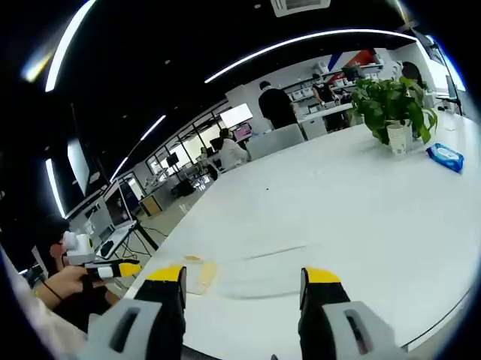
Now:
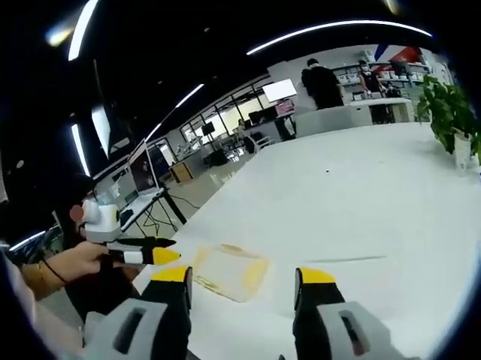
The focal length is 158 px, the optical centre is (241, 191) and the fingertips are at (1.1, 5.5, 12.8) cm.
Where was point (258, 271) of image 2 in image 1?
[210, 272]
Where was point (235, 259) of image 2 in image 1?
[194, 266]
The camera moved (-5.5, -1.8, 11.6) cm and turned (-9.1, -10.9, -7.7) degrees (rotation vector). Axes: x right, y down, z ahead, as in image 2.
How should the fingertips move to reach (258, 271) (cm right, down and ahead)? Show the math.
Match in image 1: (210, 272)
Lens distortion: too large to triangulate
Depth: about 27.3 cm
Right of the camera: about 3.2 cm
Down from the camera: about 15.3 cm
Offset = (right, down, depth) - fingertips = (3.2, 15.3, 27.3) - (1.1, 5.5, 12.8) = (2.1, 9.8, 14.5) cm
Between the fingers? no
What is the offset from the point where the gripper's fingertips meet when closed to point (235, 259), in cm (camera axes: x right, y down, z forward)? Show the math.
Match in image 1: (194, 266)
Lens distortion: too large to triangulate
Depth: about 32.3 cm
Right of the camera: about -1.2 cm
Down from the camera: about 15.1 cm
Offset = (right, down, depth) - fingertips = (-1.2, 15.1, 32.3) - (1.1, 5.5, 12.8) = (-2.3, 9.6, 19.5) cm
Between the fingers? no
